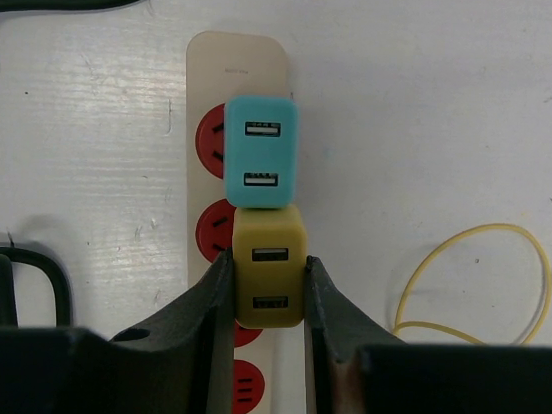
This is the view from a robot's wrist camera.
- What depth would a depth sensor at the camera report for the spot at (184, 198)? I need it in millimeters. A rough figure will do. Leave out the unit.
= 216
- Tell which is farther away: the spot at (455, 230) or the spot at (313, 78).
= spot at (455, 230)
- Judging by depth only, is the spot at (242, 51) nearer to the viewer than the spot at (48, 317)?
= Yes.
